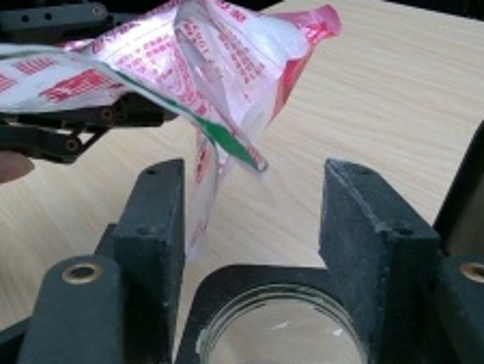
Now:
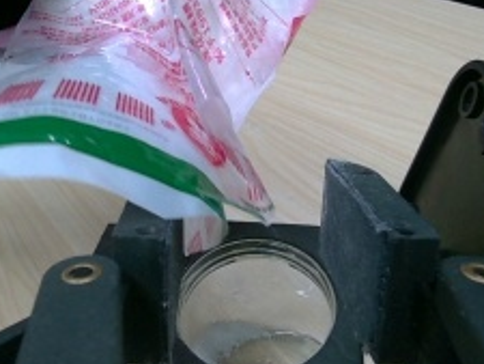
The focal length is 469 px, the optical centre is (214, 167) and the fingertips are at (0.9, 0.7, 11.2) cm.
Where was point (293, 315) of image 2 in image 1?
[324, 356]
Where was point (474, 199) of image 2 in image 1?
out of view
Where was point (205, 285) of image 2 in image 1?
[235, 327]
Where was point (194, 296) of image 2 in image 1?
[223, 341]
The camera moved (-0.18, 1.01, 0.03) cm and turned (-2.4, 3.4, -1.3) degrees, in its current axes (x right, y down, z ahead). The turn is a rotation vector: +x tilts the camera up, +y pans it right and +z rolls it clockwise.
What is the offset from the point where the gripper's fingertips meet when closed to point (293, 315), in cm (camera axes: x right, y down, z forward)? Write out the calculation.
Match in image 1: (324, 356)
Lens distortion: small
Corrected for the turn = (324, 356) rotated by (2.4, -3.4, 1.3) degrees = (290, 334)
Shift in y = 334 - 315 = 19 px
Pixels from centre = 334 - 167 = 167 px
Depth = (focal length × move down - pixels from centre × move ahead) / shift = (469 × 1.01 - 167 × 0.03) / 19 = (473.69 - 5.01) / 19 = 468.68 / 19 = 24.7 cm
Right of the camera = (x - centre x) × depth / focal length = (293 - 214) × 24.7 / 469 = 4.2 cm
Down from the camera = (y - centre y) × depth / focal length = (315 - 167) × 24.7 / 469 = 7.8 cm
From the fingertips = (right, down, depth) - fingertips = (4.2, 7.8, 24.7) - (0.9, 0.7, 11.2) = (3.3, 7.1, 13.5) cm
Between the fingers? no
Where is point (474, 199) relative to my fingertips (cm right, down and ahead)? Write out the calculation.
Match in image 1: out of view, so can't triangulate
Depth by eye ≈ 11.8 cm
Right of the camera = (x - centre x) × depth / focal length = (474 - 214) × 11.8 / 469 = 6.5 cm
Down from the camera = (y - centre y) × depth / focal length = (199 - 167) × 11.8 / 469 = 0.8 cm
From the fingertips = (right, down, depth) - fingertips = (6.5, 0.8, 11.8) - (0.9, 0.7, 11.2) = (5.6, 0.1, 0.6) cm
Between the fingers? no
